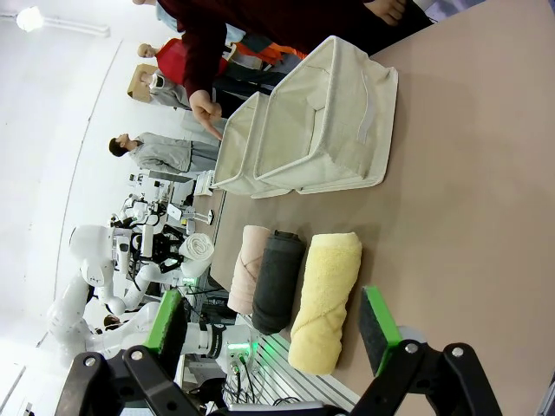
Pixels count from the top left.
Going by depth from the camera, is the surface at (243, 307) the nearer one relative to the surface at (365, 355)?
=> no
what is distance between the surface at (11, 236) and the surface at (243, 307)
=> 4399 mm
Of the two, the surface at (277, 94) and the surface at (29, 74), which one is farther back?
=> the surface at (29, 74)
Which of the two, the surface at (483, 103) or the surface at (107, 131), is further from the camera?
=> the surface at (107, 131)
What is the direct line distance between the surface at (277, 94) and the surface at (29, 74)?
=> 4843 mm
In this image, is the surface at (11, 236) over 7000 mm away from the camera?
=> no
